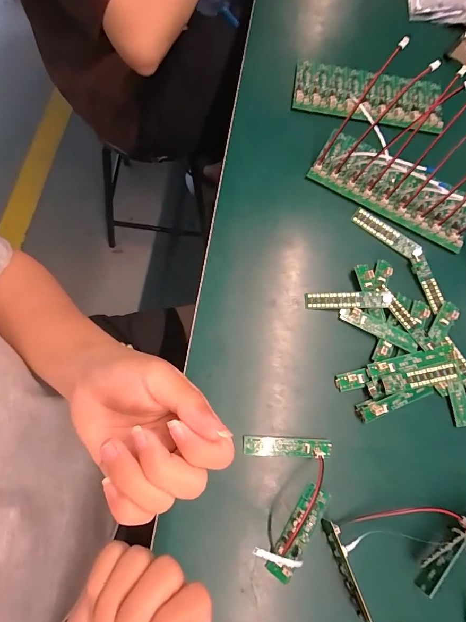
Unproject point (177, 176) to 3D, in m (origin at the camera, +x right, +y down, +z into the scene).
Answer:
(-0.217, -0.510, 1.211)

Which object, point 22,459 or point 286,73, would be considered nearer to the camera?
point 22,459

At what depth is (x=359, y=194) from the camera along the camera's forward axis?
0.39 m

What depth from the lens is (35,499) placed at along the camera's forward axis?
0.723 feet

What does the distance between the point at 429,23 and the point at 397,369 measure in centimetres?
53.0

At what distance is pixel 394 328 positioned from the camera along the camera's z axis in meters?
0.35

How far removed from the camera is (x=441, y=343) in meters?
0.35

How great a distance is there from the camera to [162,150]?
68.0cm

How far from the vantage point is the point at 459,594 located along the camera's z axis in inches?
11.09

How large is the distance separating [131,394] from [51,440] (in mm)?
121

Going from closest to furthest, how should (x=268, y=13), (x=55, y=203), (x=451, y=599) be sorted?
(x=451, y=599), (x=268, y=13), (x=55, y=203)

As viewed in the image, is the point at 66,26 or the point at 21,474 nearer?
the point at 21,474

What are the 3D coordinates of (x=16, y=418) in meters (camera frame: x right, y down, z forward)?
(-0.145, 0.072, 0.201)

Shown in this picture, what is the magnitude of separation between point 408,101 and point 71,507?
61.3 centimetres

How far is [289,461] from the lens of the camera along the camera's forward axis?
31.4 cm

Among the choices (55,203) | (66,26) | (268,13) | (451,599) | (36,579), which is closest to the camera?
(36,579)

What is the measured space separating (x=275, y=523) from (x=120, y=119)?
0.69 metres

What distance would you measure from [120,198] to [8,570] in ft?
3.27

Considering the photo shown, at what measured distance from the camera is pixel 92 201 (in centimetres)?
105.7

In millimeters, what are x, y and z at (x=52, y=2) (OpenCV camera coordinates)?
(-231, -392, 401)

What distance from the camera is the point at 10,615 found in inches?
7.25

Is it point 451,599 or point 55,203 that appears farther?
point 55,203

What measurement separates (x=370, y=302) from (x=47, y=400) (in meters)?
0.32
